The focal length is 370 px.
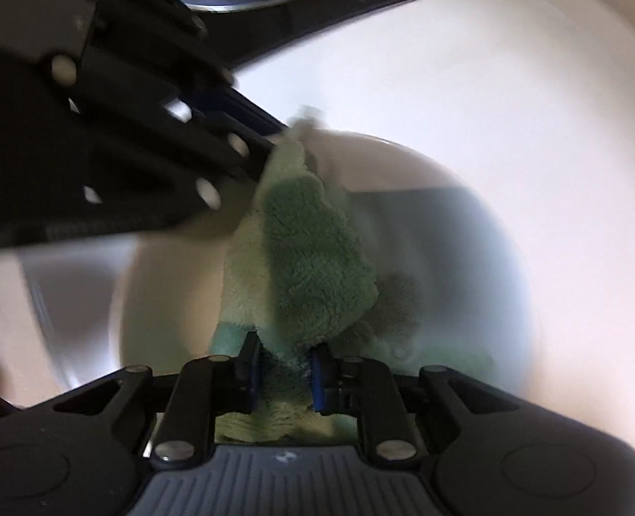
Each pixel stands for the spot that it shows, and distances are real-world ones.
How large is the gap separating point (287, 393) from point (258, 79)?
24.4 centimetres

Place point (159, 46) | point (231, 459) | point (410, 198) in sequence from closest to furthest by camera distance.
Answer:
point (231, 459)
point (159, 46)
point (410, 198)

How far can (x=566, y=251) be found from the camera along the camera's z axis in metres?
0.214

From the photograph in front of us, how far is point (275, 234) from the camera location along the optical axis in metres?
0.118

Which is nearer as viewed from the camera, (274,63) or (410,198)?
(410,198)

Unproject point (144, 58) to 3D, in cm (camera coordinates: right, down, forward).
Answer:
(-6.1, -7.2, 10.9)

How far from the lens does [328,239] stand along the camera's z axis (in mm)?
119

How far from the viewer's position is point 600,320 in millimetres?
197

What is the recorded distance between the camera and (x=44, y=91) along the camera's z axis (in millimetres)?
56

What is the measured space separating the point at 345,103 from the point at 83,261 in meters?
0.219

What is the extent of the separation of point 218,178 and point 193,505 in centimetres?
9.2

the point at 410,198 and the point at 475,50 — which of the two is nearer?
the point at 410,198

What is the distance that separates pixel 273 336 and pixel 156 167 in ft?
0.197

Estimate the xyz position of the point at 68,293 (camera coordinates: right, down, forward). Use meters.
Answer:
(-0.168, 0.025, 0.211)

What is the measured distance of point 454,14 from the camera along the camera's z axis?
29.9 cm

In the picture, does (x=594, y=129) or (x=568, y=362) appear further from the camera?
(x=594, y=129)

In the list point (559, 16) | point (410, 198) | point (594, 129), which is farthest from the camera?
point (559, 16)

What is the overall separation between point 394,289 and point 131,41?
0.526 ft

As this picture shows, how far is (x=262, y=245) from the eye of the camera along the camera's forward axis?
0.119 m

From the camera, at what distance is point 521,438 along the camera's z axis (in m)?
0.056

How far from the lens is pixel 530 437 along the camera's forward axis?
5.6cm

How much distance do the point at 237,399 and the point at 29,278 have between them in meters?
0.234

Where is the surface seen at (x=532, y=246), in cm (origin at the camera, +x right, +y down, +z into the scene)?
(14.3, -0.7, 21.6)
